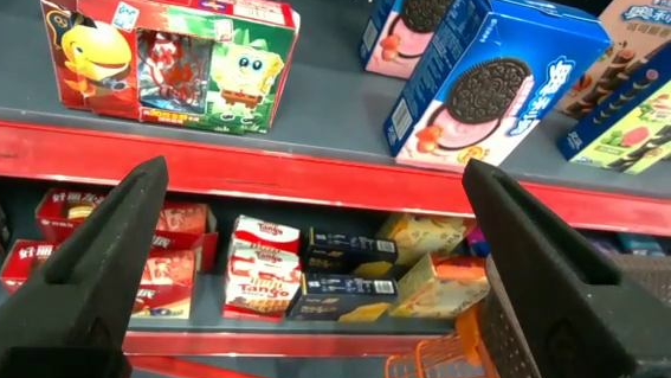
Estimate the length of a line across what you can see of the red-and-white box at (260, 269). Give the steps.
Real span ≈ 10.7 cm
Edges: (227, 265), (301, 274)
Span in pixels = sqrt((301 - 227)^2 + (274 - 265)^2) = 75 px
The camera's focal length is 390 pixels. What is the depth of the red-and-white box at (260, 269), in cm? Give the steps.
Depth = focal length * real span / span in pixels = 390 * 10.7 / 75 = 55.6 cm
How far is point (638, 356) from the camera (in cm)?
6.2
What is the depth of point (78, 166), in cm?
29.5
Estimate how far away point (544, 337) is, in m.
0.083
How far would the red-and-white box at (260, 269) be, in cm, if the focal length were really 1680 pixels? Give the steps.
Depth = focal length * real span / span in pixels = 1680 * 10.7 / 75 = 239.7 cm
